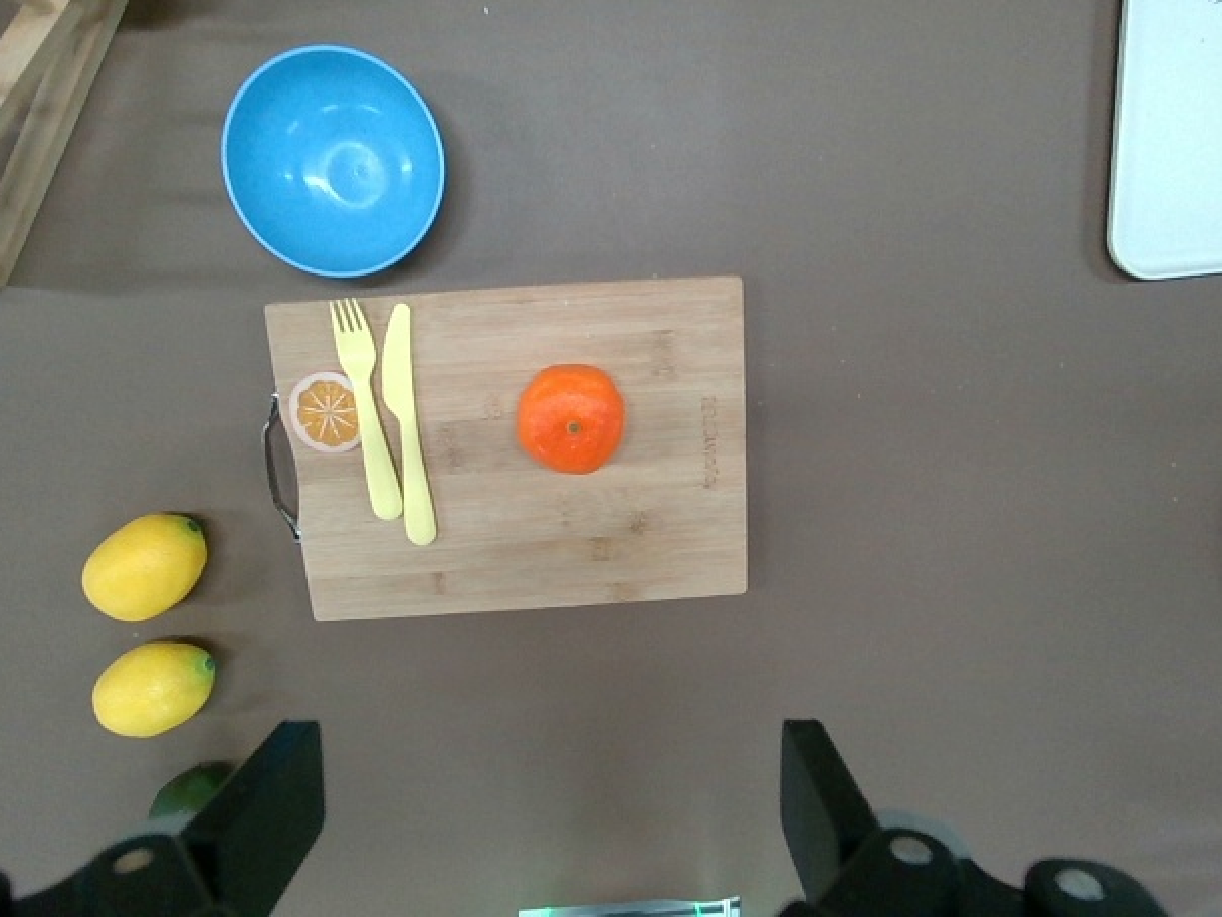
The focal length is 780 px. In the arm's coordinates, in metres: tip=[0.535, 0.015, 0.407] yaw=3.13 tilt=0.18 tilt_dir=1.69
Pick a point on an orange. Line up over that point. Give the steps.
Orange: pixel (571, 403)
Where the gripper would land: (573, 397)
Gap right in the image ≈ -0.001 m
Gap up in the image ≈ -0.003 m
Image right, in the arm's axes = (cos(yaw), sin(yaw)) = (cos(3.13), sin(3.13)) = (-1.000, 0.012)
Image up, in the arm's axes = (-sin(yaw), cos(yaw)) = (-0.012, -1.000)
Move = gap right × image right + gap up × image up = -0.001 × (-1.000, 0.012) + (-0.003) × (-0.012, -1.000) = (0.001, 0.003) m
Target = tip + move = (0.535, 0.015) + (0.001, 0.003) = (0.536, 0.018) m
Distance to move = √(0.001² + 0.003²) = 0.003 m
Lined up before moving (within 0.02 m)? 0.003 < 0.02, so yes
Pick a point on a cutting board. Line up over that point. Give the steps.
Cutting board: pixel (644, 529)
Where the gripper would land: (573, 397)
Gap right in the image ≈ 0.048 m
Gap up in the image ≈ -0.112 m
Image right, in the arm's axes = (cos(yaw), sin(yaw)) = (cos(3.13), sin(3.13)) = (-1.000, 0.012)
Image up, in the arm's axes = (-sin(yaw), cos(yaw)) = (-0.012, -1.000)
Move = gap right × image right + gap up × image up = 0.048 × (-1.000, 0.012) + (-0.112) × (-0.012, -1.000) = (-0.047, 0.113) m
Target = tip + move = (0.535, 0.015) + (-0.047, 0.113) = (0.488, 0.128) m
Distance to move = √((-0.047)² + 0.113²) = 0.122 m
Lined up before moving (within 0.02 m)? 0.122 ≥ 0.02, so no
